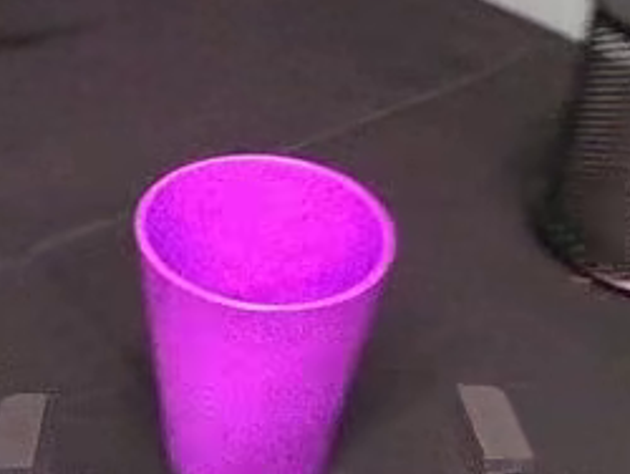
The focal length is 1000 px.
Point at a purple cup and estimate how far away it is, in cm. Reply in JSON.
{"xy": [268, 253], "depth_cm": 29.5}
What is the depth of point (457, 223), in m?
0.393
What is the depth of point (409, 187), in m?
0.413
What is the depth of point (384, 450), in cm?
29.3
